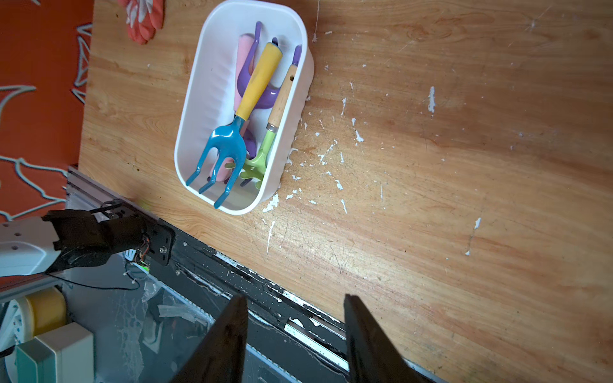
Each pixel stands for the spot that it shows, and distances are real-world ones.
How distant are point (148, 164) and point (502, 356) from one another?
2.013ft

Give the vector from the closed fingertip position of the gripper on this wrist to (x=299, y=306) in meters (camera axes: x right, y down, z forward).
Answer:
(-0.003, 0.119, 0.233)

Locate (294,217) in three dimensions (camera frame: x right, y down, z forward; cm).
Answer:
(-0.9, 4.2, 32.4)

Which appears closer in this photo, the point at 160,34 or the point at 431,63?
the point at 431,63

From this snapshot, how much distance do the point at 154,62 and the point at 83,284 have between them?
56.4 centimetres

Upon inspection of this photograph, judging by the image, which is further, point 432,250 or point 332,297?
point 332,297

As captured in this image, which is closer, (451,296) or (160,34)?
(451,296)

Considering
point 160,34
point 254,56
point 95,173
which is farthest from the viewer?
point 95,173

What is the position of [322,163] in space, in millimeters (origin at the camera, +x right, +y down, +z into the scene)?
(31, -32, 304)

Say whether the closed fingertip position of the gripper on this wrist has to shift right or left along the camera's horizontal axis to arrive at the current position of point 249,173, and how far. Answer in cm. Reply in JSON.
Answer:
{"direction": "left", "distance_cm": 7.7}

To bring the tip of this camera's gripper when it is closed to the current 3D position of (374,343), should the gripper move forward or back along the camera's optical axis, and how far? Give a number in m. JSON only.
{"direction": "back", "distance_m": 0.028}

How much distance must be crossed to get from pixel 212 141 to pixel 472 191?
13.09 inches

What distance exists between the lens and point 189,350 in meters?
0.42

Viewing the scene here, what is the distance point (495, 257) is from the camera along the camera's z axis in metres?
0.23

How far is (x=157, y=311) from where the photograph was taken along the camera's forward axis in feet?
1.49

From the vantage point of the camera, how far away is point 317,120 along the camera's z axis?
0.30 metres

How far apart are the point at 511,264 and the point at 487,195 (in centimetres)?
7.1

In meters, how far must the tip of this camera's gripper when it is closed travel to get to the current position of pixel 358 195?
0.21

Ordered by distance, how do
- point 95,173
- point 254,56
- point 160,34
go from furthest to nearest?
point 95,173, point 160,34, point 254,56

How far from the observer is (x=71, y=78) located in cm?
52.5

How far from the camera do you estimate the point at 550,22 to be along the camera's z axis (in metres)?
0.21

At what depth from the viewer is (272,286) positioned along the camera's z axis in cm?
34.5

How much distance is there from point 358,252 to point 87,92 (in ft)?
2.28

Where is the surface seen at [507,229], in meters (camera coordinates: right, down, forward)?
(0.222, 0.041, 0.230)

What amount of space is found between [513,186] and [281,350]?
371mm

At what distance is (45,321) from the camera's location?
563 mm

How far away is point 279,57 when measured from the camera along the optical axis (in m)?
0.29
